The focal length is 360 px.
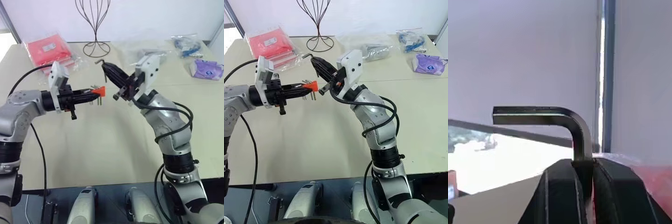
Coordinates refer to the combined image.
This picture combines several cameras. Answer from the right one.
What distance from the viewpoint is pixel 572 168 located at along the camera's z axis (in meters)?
0.09

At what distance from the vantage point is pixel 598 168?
0.09m

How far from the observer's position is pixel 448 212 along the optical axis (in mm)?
178

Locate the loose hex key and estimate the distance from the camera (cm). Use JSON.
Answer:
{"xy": [550, 115], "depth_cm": 10.3}

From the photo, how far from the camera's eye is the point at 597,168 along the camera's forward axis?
0.09m

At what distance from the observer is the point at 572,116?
101 millimetres

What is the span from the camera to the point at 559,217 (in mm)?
66

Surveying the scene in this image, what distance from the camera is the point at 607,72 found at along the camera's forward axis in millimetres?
1014

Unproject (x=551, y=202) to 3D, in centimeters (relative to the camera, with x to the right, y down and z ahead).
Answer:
(-0.2, 1.8, 7.1)

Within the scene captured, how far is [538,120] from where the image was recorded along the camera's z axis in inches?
4.15
